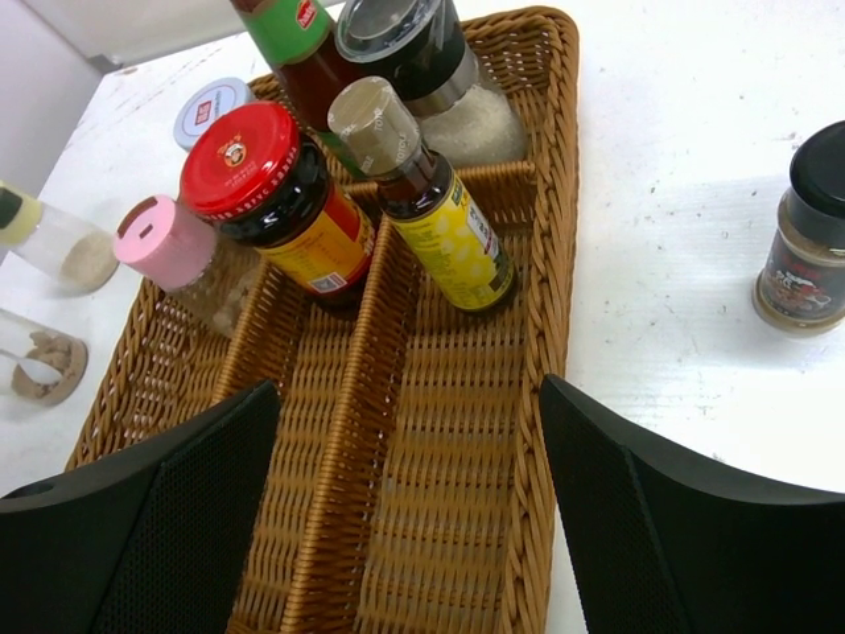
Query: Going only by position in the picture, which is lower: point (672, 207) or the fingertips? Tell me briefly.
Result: In the picture, the fingertips appear lower than point (672, 207).
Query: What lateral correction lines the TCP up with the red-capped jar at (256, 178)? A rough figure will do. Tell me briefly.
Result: I'd say 7 cm to the left.
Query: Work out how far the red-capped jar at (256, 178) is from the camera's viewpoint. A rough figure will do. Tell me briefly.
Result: That's 23 cm.
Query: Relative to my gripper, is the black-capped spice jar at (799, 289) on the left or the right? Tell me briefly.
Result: Right, I think.
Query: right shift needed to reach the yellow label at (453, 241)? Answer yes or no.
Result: yes
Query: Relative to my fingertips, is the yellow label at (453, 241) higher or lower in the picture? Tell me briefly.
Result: In the picture, the yellow label at (453, 241) appears higher than the fingertips.
